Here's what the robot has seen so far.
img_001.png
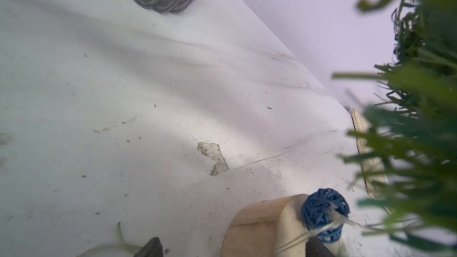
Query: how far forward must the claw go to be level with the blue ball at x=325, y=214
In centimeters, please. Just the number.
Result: 1.7
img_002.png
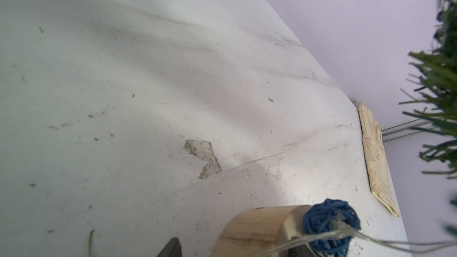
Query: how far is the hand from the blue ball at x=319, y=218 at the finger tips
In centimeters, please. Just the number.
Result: 4.5
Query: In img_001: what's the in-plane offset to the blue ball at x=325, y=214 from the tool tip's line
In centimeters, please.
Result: right by 5.2, up by 0.4
